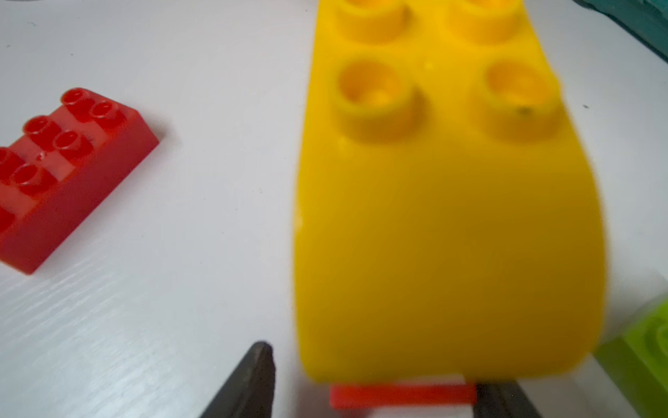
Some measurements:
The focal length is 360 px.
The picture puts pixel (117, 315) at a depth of 13.2 cm.
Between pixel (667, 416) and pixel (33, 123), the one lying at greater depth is pixel (33, 123).
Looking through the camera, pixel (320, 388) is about 11.6 cm away.
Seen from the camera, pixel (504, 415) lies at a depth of 7.5 cm.
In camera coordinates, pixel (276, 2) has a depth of 21.5 cm.
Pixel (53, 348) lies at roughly 12.9 cm from the camera.
